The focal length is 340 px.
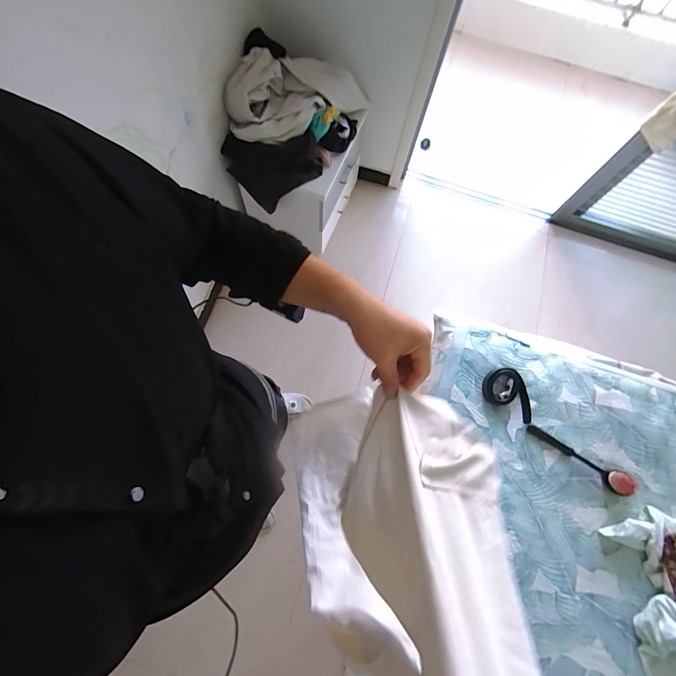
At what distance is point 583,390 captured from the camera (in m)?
1.147

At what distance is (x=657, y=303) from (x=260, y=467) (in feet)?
7.553

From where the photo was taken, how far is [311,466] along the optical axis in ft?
2.475

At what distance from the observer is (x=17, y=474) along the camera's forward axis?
0.602 ft

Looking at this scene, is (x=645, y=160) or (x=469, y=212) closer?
(x=645, y=160)

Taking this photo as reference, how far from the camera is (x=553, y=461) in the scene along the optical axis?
3.491 feet

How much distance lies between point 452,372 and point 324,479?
635mm

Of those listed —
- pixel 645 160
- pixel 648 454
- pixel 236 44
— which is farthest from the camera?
pixel 645 160

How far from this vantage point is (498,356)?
1.171 m

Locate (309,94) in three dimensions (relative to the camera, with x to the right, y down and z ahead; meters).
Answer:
(-0.103, -0.888, 1.229)

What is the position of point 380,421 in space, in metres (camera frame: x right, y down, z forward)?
(0.056, 0.109, 0.437)

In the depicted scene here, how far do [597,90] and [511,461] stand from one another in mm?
2314

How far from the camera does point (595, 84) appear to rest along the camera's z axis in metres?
1.998

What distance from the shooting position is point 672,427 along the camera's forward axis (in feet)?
3.669

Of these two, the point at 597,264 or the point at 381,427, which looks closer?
the point at 381,427

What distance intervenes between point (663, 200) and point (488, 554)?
2203 millimetres

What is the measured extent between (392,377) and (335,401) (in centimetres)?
36.9

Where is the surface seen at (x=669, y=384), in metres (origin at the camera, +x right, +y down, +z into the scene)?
(1.178, 0.165, 1.200)

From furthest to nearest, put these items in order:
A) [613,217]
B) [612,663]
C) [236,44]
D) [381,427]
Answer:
1. [613,217]
2. [236,44]
3. [612,663]
4. [381,427]

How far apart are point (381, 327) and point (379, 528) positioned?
0.221 metres

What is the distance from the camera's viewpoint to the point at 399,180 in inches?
76.69

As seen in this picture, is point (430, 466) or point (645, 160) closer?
point (430, 466)

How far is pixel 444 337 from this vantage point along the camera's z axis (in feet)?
4.048
